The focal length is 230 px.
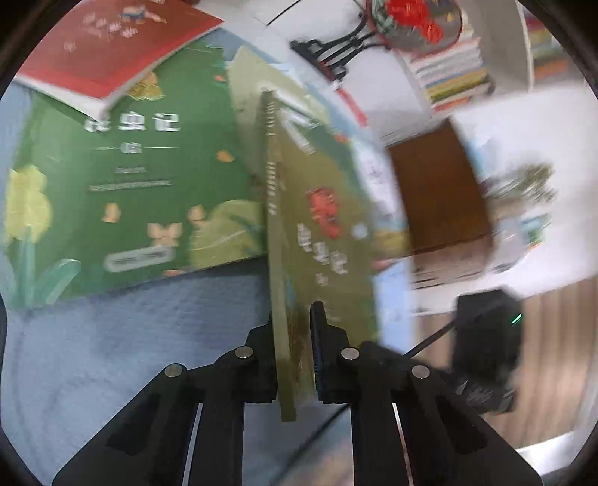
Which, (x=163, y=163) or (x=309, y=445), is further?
(x=309, y=445)

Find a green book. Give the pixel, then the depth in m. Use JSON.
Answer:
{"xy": [130, 179], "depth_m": 0.096}

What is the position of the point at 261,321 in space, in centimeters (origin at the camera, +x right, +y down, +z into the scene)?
(-2.4, 4.8, 14.9)

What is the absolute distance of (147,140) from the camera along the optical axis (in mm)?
104

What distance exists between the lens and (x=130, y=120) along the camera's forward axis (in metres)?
0.095

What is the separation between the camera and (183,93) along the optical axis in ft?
0.405

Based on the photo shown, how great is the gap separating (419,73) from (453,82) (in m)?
0.121

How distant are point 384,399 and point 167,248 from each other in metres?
0.118

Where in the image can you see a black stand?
[341, 52]

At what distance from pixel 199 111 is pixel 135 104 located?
0.048 metres

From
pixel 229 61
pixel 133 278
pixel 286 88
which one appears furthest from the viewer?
pixel 286 88

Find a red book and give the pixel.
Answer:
[111, 49]

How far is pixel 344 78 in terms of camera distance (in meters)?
0.415

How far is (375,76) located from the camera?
1.328ft

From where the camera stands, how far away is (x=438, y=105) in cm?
47.7

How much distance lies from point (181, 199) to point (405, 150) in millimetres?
688

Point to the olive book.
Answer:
(325,239)

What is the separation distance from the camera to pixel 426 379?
0.062 m

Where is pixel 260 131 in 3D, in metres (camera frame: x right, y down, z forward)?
(-0.030, -0.099, 0.173)

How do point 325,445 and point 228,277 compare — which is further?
point 325,445

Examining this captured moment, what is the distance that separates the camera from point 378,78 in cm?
40.9

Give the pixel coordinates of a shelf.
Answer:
(508, 46)
